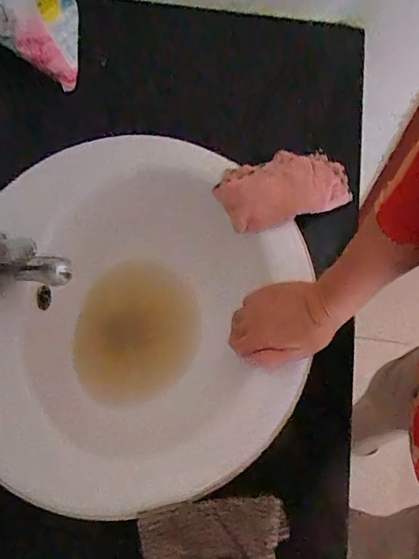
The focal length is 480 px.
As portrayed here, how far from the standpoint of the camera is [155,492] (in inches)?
20.18

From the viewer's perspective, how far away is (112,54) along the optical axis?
80.6 centimetres

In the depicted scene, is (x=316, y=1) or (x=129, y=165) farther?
(x=316, y=1)

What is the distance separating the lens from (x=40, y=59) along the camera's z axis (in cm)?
74.2

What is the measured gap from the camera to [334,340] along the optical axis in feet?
1.815

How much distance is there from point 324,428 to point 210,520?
16.4cm

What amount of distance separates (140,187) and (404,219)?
0.373m

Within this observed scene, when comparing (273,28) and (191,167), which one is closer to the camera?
(191,167)

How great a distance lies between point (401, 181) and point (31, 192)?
45.2cm

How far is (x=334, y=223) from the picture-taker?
67.5cm

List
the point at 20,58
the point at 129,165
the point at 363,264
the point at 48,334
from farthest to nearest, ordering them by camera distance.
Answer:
the point at 20,58 → the point at 129,165 → the point at 48,334 → the point at 363,264

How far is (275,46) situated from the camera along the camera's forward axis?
86.6 centimetres

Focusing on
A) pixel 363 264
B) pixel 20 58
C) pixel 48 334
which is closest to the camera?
pixel 363 264

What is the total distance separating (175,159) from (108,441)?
1.292ft

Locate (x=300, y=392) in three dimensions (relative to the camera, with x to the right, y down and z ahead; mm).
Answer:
(106, 135, 548)

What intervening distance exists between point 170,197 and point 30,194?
0.610 ft

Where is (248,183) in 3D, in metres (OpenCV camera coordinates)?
(0.050, -0.116, 0.635)

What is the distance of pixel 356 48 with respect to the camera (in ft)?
2.801

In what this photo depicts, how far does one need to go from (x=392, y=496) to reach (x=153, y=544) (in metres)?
0.886

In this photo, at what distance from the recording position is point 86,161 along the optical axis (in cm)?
67.5

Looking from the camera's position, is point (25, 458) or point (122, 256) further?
point (122, 256)

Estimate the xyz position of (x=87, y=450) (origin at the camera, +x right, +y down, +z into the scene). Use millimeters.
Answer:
(-147, 206, 547)

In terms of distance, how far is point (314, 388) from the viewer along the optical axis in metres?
0.546
